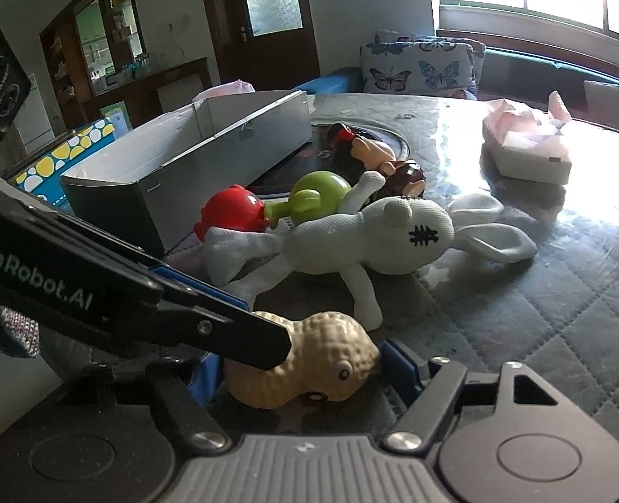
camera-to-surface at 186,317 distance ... 4 inches
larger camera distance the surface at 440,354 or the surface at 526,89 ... the surface at 526,89
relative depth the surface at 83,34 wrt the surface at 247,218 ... 105 inches
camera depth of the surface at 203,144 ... 11 inches
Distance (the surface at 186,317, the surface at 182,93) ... 118 inches
